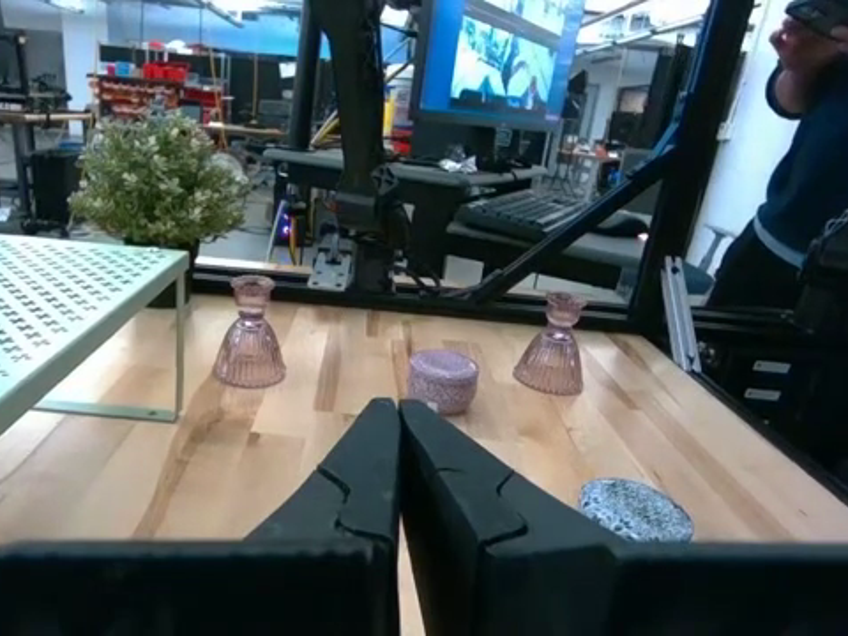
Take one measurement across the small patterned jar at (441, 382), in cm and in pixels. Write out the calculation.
True size ≈ 5.4 cm
Opposite edges: (408, 382), (476, 382)
Size in pixels = 476 − 408 = 68 px
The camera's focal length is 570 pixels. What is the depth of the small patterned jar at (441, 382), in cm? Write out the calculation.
Depth = focal length × true size / size in pixels = 570 × 5.4 / 68 = 45.3 cm
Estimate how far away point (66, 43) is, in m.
3.679
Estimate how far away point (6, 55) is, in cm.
332.4
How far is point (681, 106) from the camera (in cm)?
65.8
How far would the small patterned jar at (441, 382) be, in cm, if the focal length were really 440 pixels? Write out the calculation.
Depth = focal length × true size / size in pixels = 440 × 5.4 / 68 = 34.9 cm
